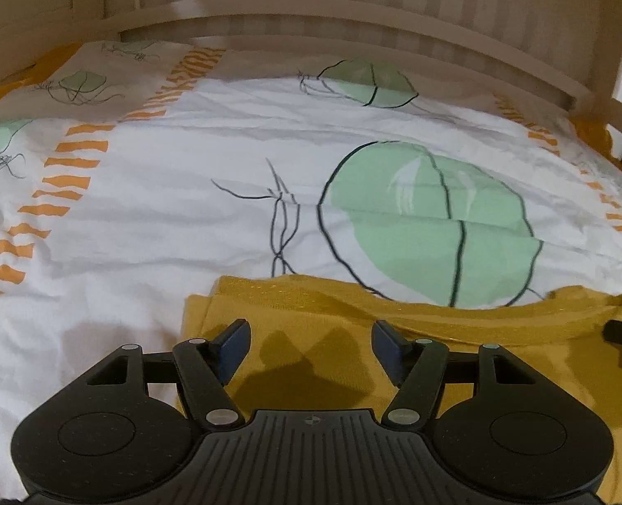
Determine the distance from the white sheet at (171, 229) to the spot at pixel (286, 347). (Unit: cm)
14.4
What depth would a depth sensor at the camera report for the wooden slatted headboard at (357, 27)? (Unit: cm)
72.8
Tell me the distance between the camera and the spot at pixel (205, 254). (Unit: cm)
22.0
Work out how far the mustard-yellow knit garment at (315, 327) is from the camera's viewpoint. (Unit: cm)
17.3
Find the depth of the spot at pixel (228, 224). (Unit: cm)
24.8
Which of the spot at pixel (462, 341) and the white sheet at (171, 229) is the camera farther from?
white sheet at (171, 229)
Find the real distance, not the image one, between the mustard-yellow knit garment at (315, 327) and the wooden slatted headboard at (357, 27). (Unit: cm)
91.6
